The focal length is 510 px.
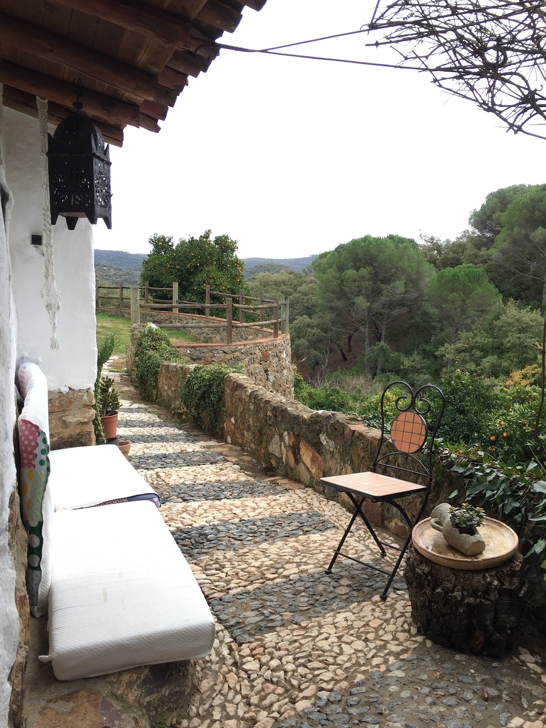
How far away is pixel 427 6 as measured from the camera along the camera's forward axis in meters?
1.75

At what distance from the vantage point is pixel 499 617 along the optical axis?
6.29 feet

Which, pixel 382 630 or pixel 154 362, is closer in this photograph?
pixel 382 630

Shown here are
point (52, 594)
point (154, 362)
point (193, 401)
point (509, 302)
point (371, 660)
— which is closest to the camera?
point (52, 594)

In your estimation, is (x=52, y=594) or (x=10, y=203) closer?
(x=52, y=594)

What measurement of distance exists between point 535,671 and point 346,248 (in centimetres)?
2390

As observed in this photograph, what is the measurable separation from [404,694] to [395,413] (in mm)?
2475

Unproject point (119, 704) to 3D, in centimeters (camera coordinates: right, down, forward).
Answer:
(-44, 98, 147)

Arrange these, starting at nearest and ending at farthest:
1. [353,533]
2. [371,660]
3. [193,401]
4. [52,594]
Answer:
[52,594] → [371,660] → [353,533] → [193,401]

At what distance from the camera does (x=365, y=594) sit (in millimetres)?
2484

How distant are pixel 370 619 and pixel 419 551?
1.44 feet

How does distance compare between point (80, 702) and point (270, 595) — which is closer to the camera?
point (80, 702)

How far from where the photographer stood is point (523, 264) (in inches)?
811

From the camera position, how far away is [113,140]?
9.43 ft

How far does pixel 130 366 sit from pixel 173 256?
23.7ft

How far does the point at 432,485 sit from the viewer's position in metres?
2.82

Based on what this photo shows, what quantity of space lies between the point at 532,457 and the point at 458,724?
5.10ft

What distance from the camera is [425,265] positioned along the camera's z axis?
2388 cm

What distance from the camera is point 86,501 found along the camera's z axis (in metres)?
2.49

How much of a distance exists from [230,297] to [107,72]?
9.30 metres

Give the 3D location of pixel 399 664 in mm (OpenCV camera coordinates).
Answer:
(476, 1136, 1939)

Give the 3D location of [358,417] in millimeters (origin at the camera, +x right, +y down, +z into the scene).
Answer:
(669, 423, 4031)

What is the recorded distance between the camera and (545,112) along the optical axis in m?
1.69
